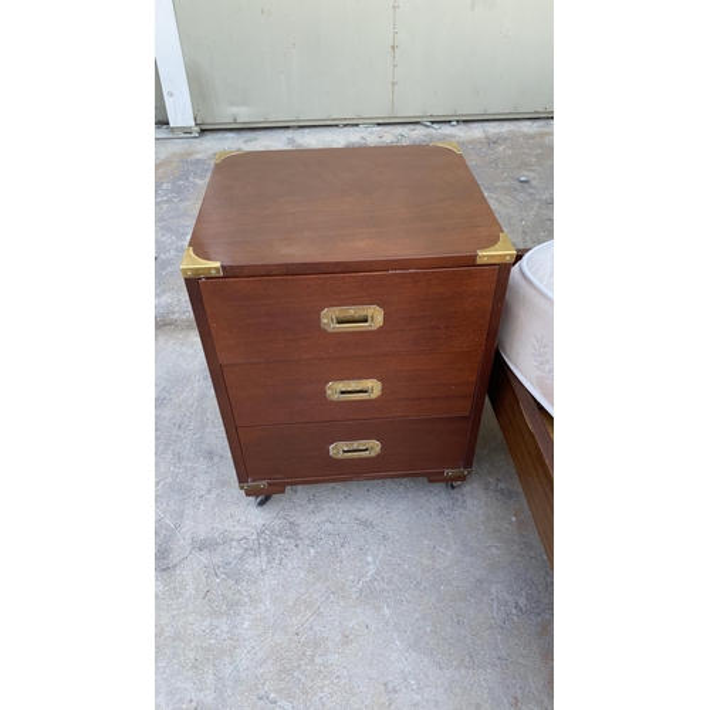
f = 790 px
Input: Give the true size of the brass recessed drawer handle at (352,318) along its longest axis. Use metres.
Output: 0.10 meters
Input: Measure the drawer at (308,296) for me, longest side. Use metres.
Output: 0.46 meters
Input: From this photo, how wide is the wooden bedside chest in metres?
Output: 0.52 meters
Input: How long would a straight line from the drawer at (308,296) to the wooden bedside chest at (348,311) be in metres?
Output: 0.07 meters
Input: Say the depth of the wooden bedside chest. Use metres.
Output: 1.27 meters
